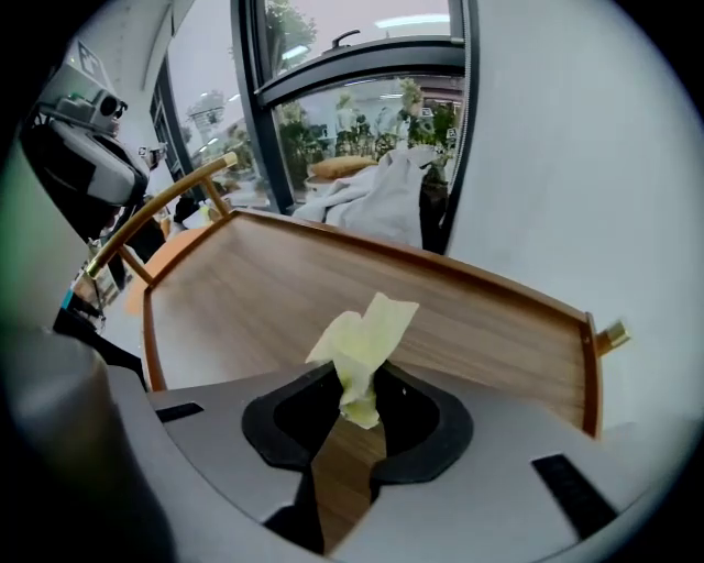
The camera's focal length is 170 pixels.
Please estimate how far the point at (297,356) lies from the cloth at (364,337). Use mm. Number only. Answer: 61
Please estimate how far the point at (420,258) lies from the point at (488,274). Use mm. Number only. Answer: 69
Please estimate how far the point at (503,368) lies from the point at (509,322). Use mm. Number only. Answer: 43
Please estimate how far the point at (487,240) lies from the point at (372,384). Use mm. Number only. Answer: 349
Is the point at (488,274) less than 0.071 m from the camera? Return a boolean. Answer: False
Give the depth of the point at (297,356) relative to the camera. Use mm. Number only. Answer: 122
